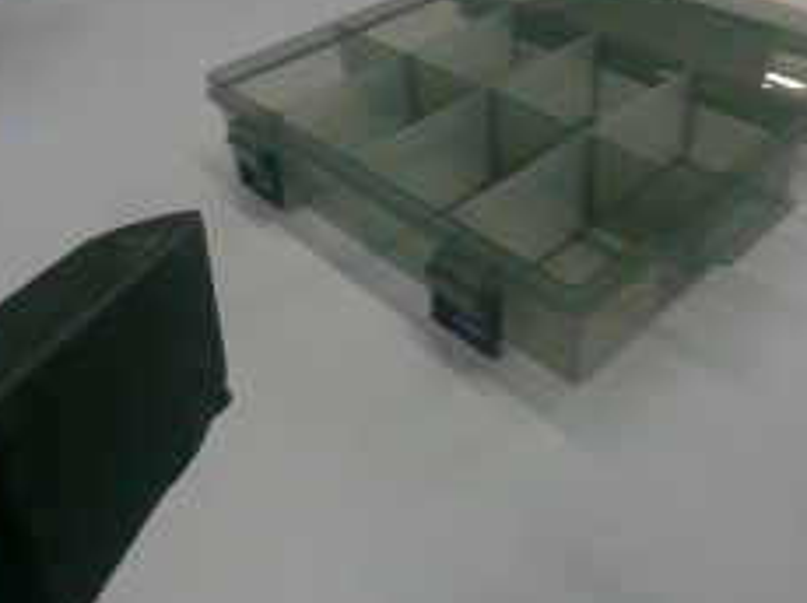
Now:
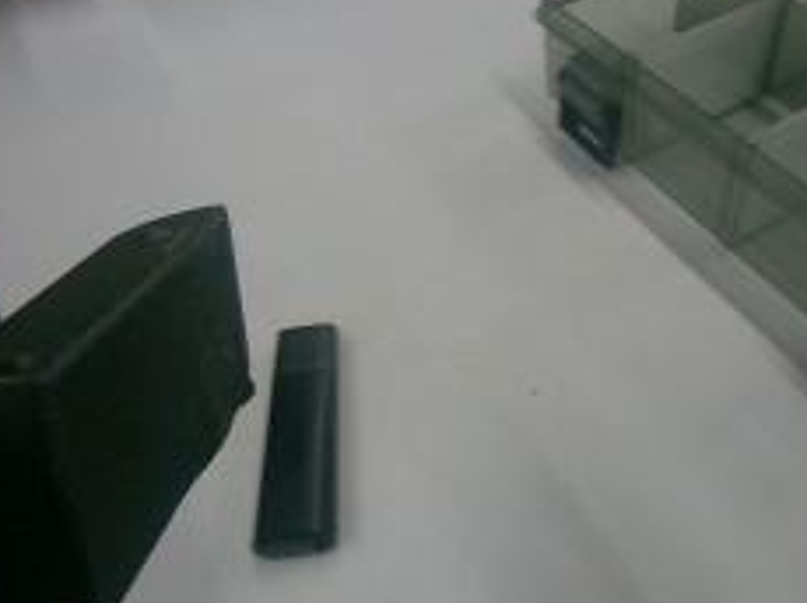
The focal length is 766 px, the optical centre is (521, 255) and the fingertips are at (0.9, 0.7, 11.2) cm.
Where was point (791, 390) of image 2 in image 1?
[413, 348]
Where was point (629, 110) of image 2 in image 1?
[282, 157]
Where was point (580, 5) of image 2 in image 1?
[247, 84]
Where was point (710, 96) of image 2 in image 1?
[359, 139]
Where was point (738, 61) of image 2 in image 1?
[383, 111]
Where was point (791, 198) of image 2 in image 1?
[384, 195]
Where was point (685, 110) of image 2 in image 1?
[313, 147]
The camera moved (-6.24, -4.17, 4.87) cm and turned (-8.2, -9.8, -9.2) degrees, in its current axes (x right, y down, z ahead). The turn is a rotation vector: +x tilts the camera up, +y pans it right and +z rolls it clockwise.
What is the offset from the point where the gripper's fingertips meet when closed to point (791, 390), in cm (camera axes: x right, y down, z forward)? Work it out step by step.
In image 1: (413, 348)
Lens distortion: small
Without the rotation = (413, 348) rotated by (8.2, 9.8, 9.2) degrees = (540, 230)
Parallax in x = 540 - 791 = -251 px
Pixels from centre = 540 - 521 = 19 px
Depth = (focal length × move right - pixels from centre × move ahead) / parallax = (766 × (-6.24) - 19 × 4.87) / (-251) = (-4779.84 - 92.53) / (-251) = -4872.37 / (-251) = 19.4 cm
Right of the camera = (x - centre x) × depth / focal length = (791 - 521) × 19.4 / 766 = 6.8 cm
Down from the camera = (y - centre y) × depth / focal length = (390 - 255) × 19.4 / 766 = 3.4 cm
Offset = (right, down, depth) - fingertips = (6.8, 3.4, 19.4) - (0.9, 0.7, 11.2) = (5.9, 2.7, 8.2) cm
Would closing now pinch that exact spot? no
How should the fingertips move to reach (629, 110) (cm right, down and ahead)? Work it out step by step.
In image 1: (282, 157)
Lens distortion: small
Without the rotation = (282, 157) rotated by (8.2, 9.8, 9.2) degrees = (441, 22)
Parallax in x = 441 - 629 = -188 px
Pixels from centre = 441 - 521 = -80 px
Depth = (focal length × move right - pixels from centre × move ahead) / parallax = (766 × (-6.24) - (-80) × 4.87) / (-188) = (-4779.84 - (-389.6)) / (-188) = -4390.24 / (-188) = 23.4 cm
Right of the camera = (x - centre x) × depth / focal length = (629 - 521) × 23.4 / 766 = 3.3 cm
Down from the camera = (y - centre y) × depth / focal length = (110 - 255) × 23.4 / 766 = -4.4 cm
Offset = (right, down, depth) - fingertips = (3.3, -4.4, 23.4) - (0.9, 0.7, 11.2) = (2.4, -5.1, 12.2) cm
Would closing now pinch that exact spot? no
